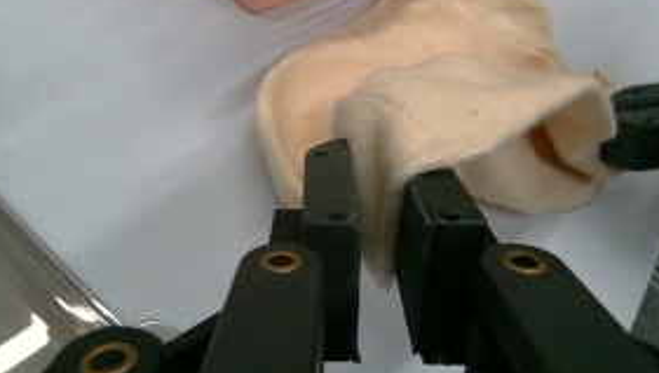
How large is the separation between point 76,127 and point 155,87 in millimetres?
29

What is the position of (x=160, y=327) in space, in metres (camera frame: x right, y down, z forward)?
(-0.040, 0.033, 0.119)

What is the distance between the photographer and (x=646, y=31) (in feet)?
1.06

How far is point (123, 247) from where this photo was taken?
0.419 feet

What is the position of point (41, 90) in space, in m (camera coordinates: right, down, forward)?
(-0.084, -0.028, 0.144)

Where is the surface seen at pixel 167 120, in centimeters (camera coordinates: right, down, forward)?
(-5.0, -2.0, 15.4)

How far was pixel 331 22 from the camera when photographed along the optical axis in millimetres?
211

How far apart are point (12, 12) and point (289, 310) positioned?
0.15 m

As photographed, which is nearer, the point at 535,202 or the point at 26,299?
the point at 26,299

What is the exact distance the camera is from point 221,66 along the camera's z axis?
0.576 feet

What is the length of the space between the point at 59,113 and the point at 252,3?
0.08m

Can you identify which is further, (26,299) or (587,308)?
(26,299)

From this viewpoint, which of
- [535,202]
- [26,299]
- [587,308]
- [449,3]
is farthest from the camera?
[449,3]

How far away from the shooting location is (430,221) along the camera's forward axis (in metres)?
0.08

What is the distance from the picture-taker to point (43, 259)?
118 millimetres

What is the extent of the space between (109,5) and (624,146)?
0.600 ft

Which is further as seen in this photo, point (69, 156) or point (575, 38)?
point (575, 38)

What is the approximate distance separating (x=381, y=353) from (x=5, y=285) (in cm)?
9.3

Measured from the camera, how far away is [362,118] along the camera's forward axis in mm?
113

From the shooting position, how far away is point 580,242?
0.623 feet

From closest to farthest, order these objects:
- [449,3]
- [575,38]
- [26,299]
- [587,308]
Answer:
[587,308]
[26,299]
[449,3]
[575,38]

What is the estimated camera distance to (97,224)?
12.9 centimetres
